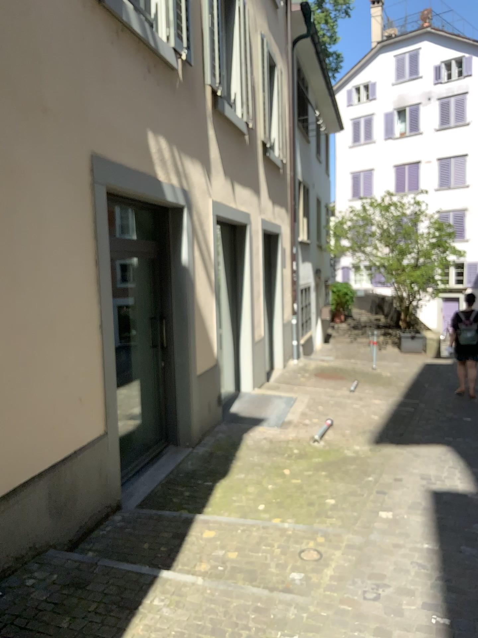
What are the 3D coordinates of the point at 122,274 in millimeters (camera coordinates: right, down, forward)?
(-1049, -382, 4770)

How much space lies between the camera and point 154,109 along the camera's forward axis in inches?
183

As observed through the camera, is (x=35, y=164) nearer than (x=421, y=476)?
Yes

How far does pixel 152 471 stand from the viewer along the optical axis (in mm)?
4863

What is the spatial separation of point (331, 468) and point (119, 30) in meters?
4.03

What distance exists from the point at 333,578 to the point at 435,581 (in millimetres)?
539

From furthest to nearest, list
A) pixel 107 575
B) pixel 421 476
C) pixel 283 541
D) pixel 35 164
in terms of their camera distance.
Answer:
pixel 421 476
pixel 283 541
pixel 35 164
pixel 107 575

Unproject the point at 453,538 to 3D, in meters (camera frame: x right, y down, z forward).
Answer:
(1.34, 1.39, 3.38)

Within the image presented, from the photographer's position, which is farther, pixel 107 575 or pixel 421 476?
pixel 421 476

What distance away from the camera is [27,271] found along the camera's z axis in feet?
9.73

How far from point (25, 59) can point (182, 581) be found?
9.65 ft

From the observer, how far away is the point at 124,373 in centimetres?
488

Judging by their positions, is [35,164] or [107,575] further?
[35,164]

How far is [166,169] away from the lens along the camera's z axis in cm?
492

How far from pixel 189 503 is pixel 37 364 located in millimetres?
1736

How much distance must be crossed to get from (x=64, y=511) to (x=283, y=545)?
4.44ft

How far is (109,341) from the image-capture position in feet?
12.8

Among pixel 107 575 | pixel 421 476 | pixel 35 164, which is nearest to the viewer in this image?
pixel 107 575

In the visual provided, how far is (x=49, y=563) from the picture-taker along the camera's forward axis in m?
2.92

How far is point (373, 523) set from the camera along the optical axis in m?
3.61

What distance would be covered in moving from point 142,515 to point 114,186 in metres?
2.41

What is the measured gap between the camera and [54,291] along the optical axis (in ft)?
10.6

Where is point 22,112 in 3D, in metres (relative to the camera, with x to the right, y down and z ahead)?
(-1.18, -1.11, 2.91)
